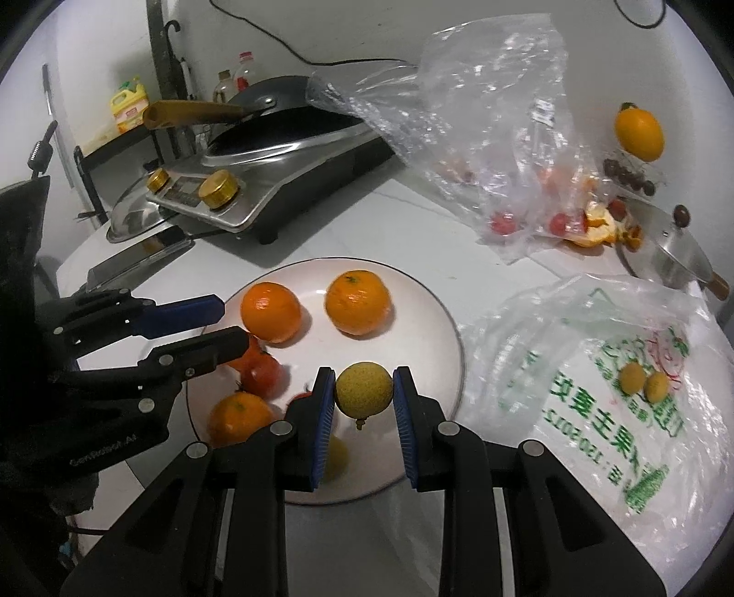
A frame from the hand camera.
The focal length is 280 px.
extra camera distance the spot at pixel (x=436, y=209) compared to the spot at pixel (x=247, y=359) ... 16.8 cm
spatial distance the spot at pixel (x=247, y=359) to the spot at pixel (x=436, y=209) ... 28.1 cm
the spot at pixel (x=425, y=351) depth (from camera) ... 17.9 cm
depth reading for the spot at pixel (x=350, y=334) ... 20.4 cm
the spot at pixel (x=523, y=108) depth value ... 21.4 cm
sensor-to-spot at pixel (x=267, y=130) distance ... 33.7 cm
